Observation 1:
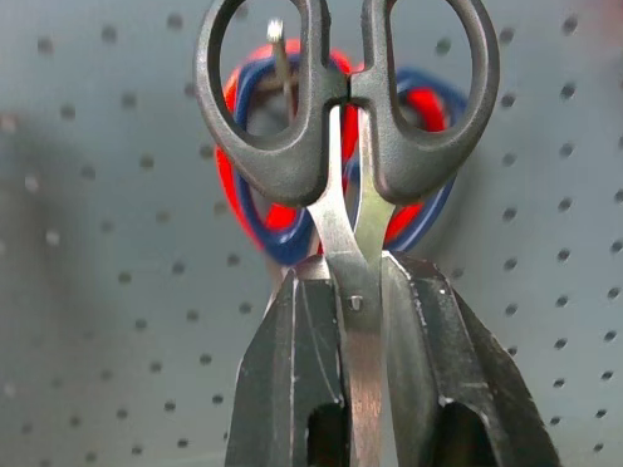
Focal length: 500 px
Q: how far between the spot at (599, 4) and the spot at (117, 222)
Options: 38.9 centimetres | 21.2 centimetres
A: 21.2 centimetres
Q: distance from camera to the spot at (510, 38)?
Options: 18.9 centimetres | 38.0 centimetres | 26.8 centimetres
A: 18.9 centimetres
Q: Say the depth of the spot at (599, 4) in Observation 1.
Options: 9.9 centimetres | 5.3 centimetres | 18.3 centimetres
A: 18.3 centimetres
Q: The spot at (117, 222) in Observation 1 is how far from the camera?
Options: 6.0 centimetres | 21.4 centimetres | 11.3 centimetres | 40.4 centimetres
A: 21.4 centimetres
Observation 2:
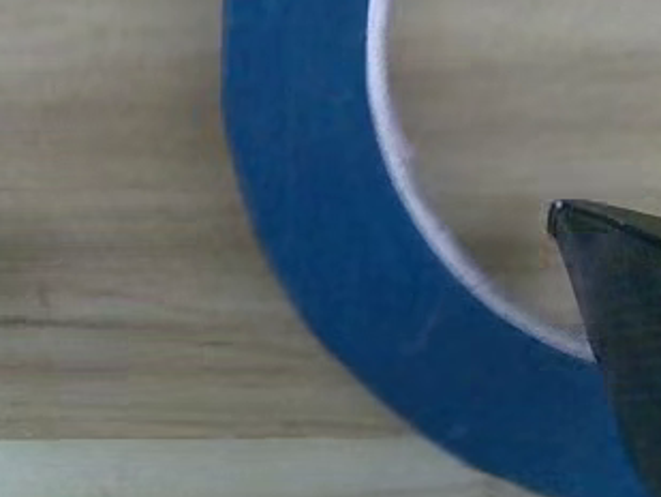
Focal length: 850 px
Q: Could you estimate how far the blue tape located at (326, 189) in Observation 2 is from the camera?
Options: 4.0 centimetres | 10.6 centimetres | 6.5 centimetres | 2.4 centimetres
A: 10.6 centimetres
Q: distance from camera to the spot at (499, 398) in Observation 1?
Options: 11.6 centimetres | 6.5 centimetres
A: 6.5 centimetres
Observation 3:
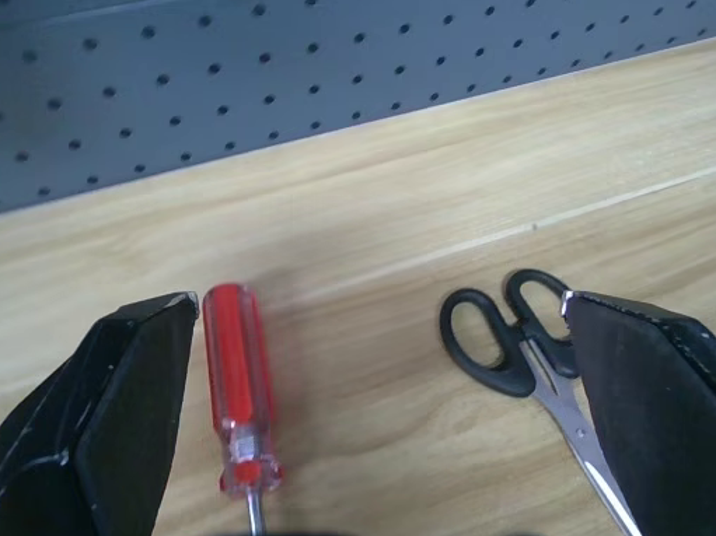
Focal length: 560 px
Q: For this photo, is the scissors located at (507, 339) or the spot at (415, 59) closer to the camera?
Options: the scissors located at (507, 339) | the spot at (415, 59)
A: the scissors located at (507, 339)
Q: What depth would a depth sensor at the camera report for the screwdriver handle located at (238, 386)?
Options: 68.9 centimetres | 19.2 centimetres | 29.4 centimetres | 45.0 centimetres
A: 19.2 centimetres
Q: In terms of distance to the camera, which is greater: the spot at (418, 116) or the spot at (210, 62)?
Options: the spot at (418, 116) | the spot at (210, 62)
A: the spot at (418, 116)
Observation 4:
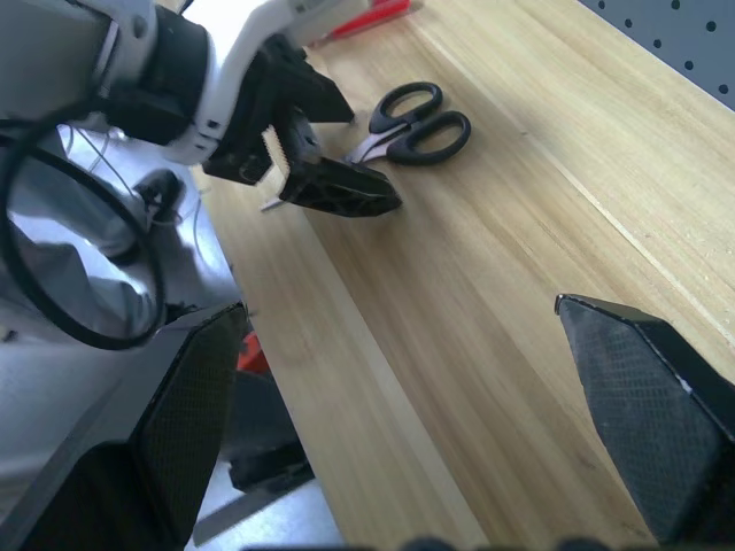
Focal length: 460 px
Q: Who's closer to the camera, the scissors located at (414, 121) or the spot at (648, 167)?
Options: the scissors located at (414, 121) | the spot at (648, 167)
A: the spot at (648, 167)
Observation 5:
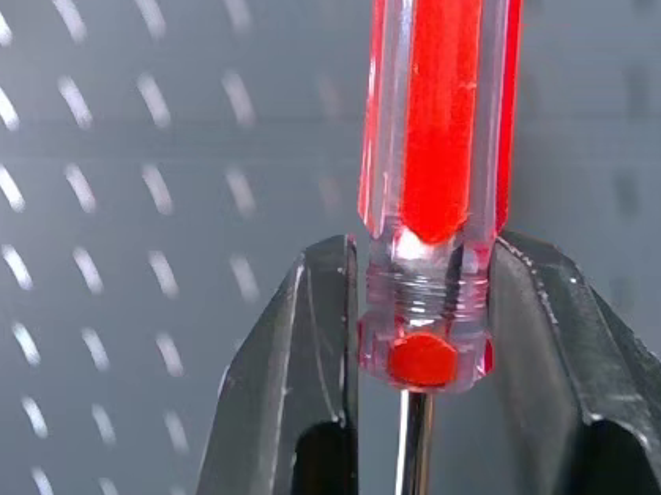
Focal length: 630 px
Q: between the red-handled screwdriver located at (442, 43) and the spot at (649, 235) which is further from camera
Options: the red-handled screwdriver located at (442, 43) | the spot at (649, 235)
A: the spot at (649, 235)
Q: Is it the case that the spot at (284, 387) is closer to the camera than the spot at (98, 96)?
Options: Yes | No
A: Yes
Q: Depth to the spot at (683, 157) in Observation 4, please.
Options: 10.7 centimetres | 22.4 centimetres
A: 22.4 centimetres
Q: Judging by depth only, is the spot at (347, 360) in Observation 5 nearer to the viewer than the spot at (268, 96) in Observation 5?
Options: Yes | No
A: Yes
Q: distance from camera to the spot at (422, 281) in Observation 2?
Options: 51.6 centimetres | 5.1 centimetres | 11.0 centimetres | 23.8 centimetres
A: 11.0 centimetres
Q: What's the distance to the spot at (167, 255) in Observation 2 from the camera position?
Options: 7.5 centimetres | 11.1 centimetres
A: 11.1 centimetres
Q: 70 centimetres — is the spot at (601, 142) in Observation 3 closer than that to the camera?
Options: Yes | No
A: Yes
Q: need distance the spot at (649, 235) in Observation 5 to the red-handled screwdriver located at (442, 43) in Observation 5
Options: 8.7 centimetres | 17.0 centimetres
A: 8.7 centimetres
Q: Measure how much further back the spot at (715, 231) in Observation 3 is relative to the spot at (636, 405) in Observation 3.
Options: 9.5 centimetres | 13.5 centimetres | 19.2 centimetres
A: 19.2 centimetres
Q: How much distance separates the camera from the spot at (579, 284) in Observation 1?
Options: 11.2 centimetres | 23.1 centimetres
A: 23.1 centimetres
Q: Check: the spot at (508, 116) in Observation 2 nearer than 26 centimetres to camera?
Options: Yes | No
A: Yes
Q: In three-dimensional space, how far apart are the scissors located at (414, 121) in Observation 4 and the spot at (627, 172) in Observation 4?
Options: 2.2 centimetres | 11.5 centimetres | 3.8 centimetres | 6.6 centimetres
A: 11.5 centimetres
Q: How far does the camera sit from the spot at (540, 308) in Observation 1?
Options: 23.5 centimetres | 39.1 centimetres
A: 23.5 centimetres
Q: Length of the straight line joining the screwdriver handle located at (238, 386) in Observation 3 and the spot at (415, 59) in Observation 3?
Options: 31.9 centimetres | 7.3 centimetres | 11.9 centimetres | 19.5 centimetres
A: 19.5 centimetres
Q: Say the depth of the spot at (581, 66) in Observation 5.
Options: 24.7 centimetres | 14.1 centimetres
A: 14.1 centimetres
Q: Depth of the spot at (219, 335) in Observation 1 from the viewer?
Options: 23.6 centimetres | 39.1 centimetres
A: 23.6 centimetres
